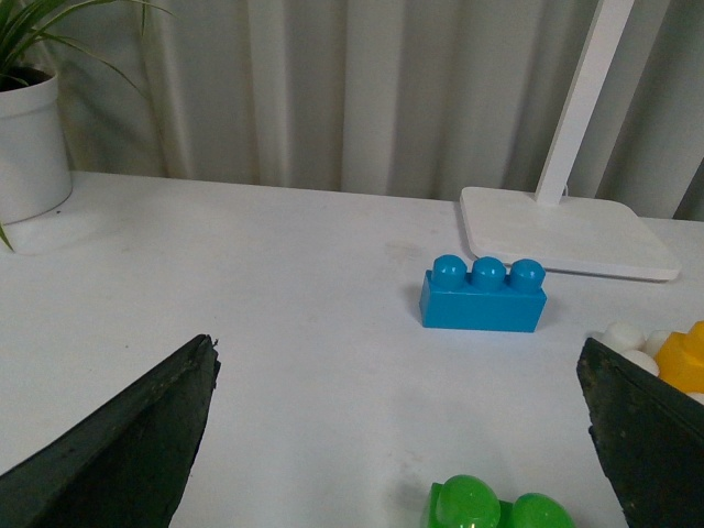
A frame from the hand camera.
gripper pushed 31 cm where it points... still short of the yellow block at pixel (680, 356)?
No.
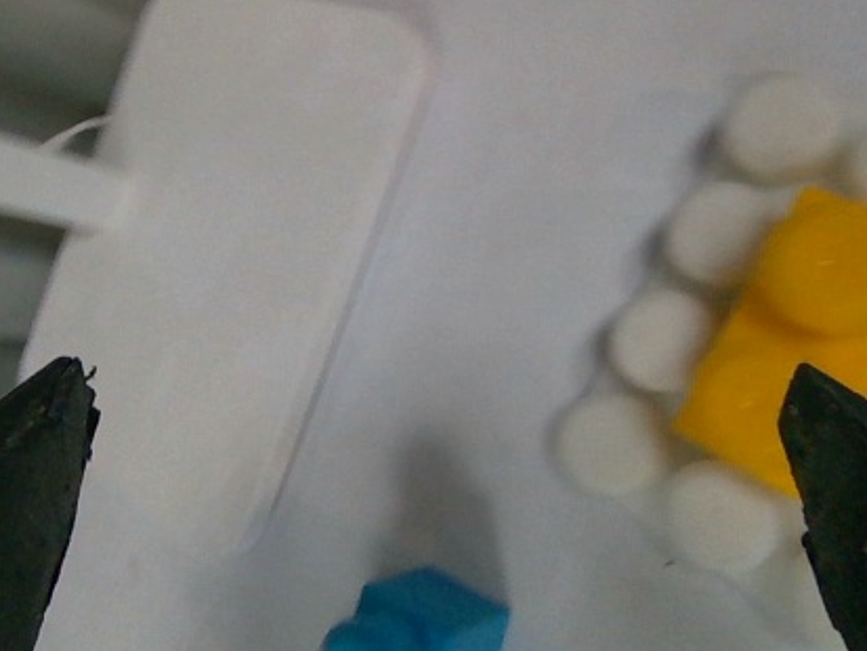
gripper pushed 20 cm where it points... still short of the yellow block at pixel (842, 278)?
No.
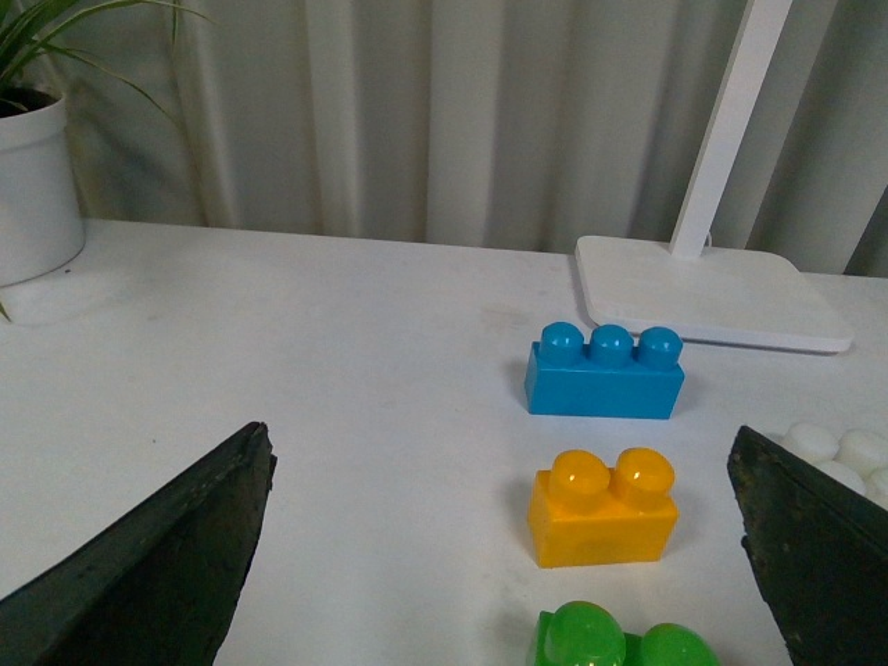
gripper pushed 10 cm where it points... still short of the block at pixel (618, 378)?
Yes.
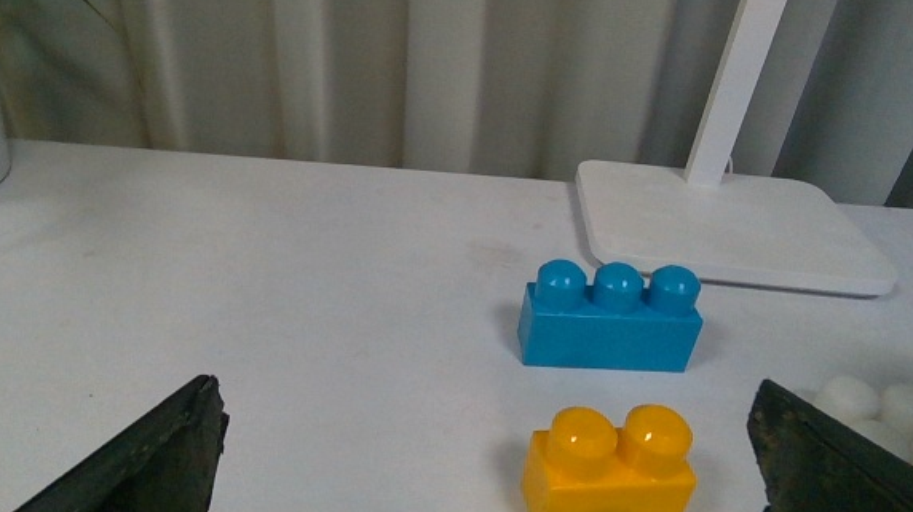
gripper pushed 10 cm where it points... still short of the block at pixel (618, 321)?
Yes.
